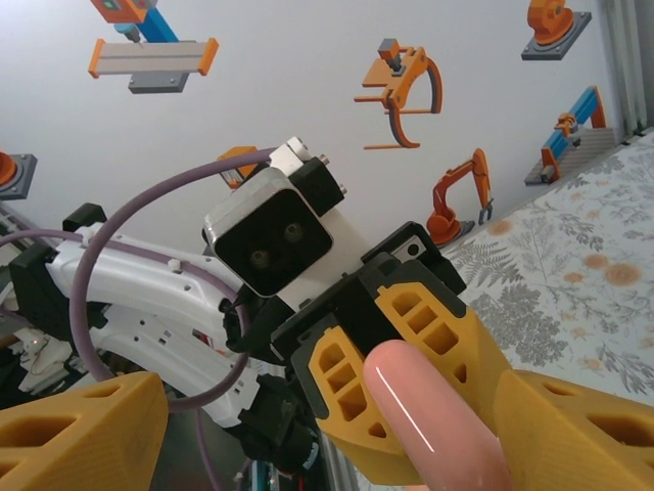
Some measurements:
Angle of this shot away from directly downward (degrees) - 61 deg
